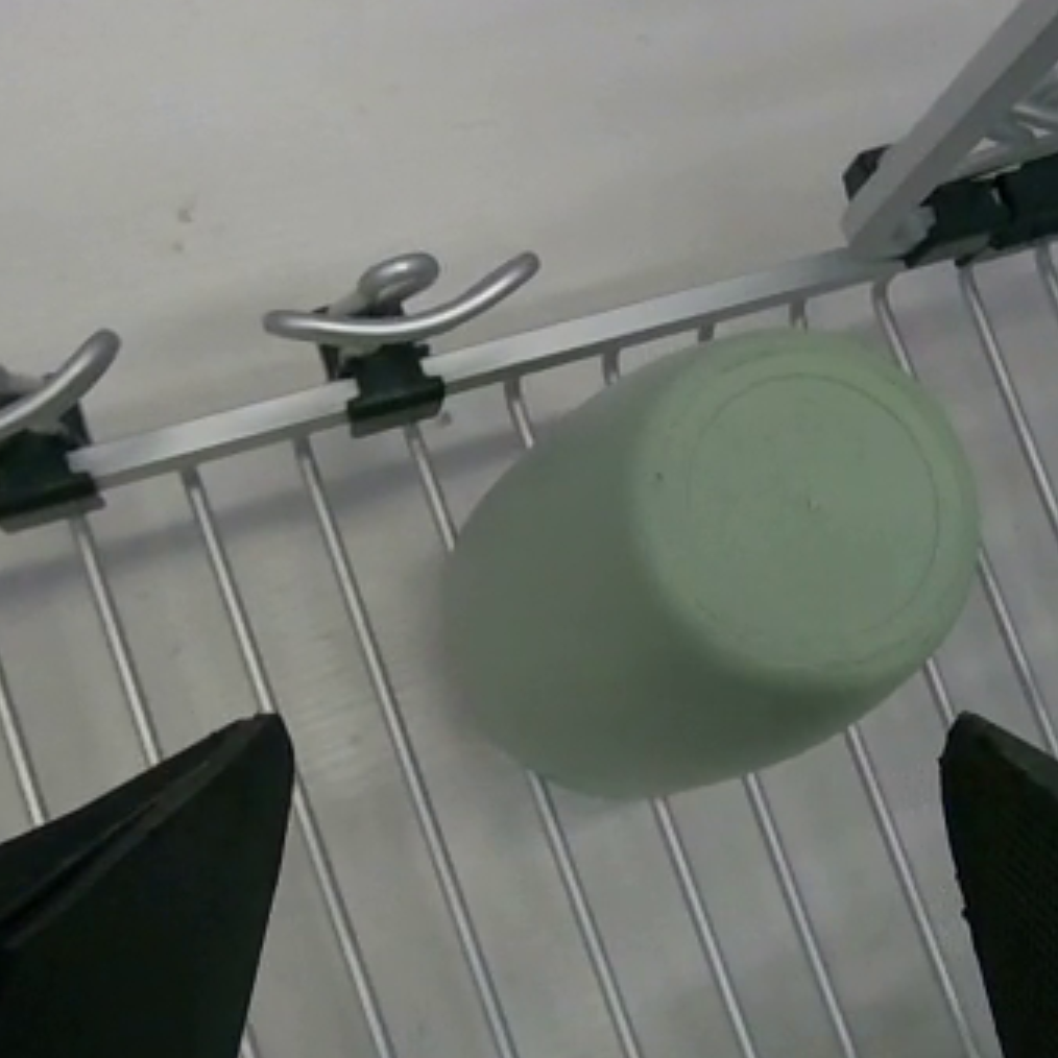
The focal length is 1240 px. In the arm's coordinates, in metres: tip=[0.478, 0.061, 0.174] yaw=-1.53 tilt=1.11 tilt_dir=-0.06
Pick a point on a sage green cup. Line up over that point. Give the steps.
Sage green cup: pixel (730, 552)
Going straight down, the gripper lands at: (489, 796)
Offset right in the picture ≈ 0.017 m
Offset up in the picture ≈ 0.024 m
Picture right, in the arm's axes = (cos(yaw), sin(yaw)) = (cos(-1.53), sin(-1.53)) = (0.041, -0.999)
Picture up, in the arm's axes = (-sin(yaw), cos(yaw)) = (0.999, 0.041)
Move = offset right * picture right + offset up * picture up = 0.017 * (0.041, -0.999) + 0.024 * (0.999, 0.041) = (0.025, -0.016) m
Target = tip + move = (0.478, 0.061) + (0.025, -0.016) = (0.503, 0.045) m
Distance to move = sqrt(0.025^2 + (-0.016)^2) = 0.030 m
Lined up before moving (within 0.02 m)? 0.030 >= 0.02, so no
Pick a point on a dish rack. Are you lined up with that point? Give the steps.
Dish rack: pixel (583, 1053)
Going straight down, the gripper lands at: (489, 796)
Offset right in the picture ≈ 0.024 m
Offset up in the picture ≈ -0.060 m
Picture right, in the arm's axes = (cos(yaw), sin(yaw)) = (cos(-1.53), sin(-1.53)) = (0.041, -0.999)
Picture up, in the arm's axes = (-sin(yaw), cos(yaw)) = (0.999, 0.041)
Move = offset right * picture right + offset up * picture up = 0.024 * (0.041, -0.999) + (-0.060) * (0.999, 0.041) = (-0.059, -0.026) m
Target = tip + move = (0.478, 0.061) + (-0.059, -0.026) = (0.419, 0.035) m
Distance to move = sqrt((-0.059)^2 + (-0.026)^2) = 0.064 m
Lined up (within 0.02 m)? 0.064 >= 0.02, so no
